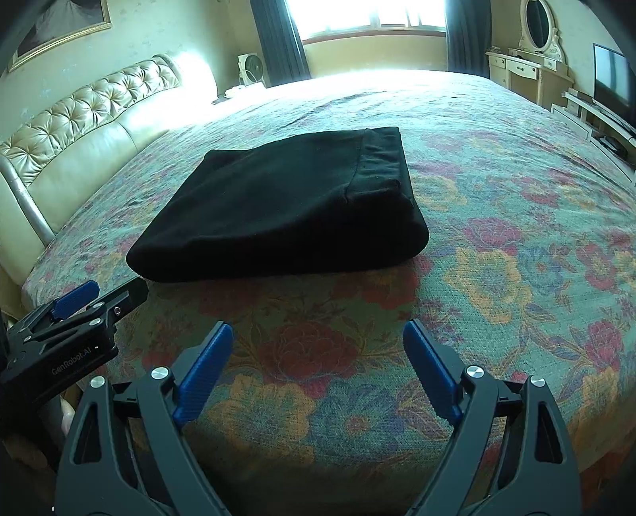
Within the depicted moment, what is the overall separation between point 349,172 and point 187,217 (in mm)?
173

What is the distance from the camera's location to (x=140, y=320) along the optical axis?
208mm

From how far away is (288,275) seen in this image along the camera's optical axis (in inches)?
8.49

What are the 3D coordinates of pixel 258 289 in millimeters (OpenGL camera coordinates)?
(-54, -29, -211)

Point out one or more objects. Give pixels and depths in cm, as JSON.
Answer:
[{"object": "pants", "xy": [286, 206], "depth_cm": 20.2}]

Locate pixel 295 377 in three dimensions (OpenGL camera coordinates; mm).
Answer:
(-16, -83, -152)

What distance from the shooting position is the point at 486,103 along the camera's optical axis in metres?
0.53

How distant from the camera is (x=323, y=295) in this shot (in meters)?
0.20

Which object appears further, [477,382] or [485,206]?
[485,206]

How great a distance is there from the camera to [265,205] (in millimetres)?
211

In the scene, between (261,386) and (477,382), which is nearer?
(477,382)

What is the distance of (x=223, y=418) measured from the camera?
0.14 m

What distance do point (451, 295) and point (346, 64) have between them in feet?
10.36

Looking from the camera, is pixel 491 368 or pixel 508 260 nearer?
pixel 491 368

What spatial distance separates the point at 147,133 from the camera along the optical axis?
0.95 m

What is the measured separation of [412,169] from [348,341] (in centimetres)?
24.6

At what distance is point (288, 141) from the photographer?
29.5 centimetres

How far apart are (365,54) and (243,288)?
315.6cm
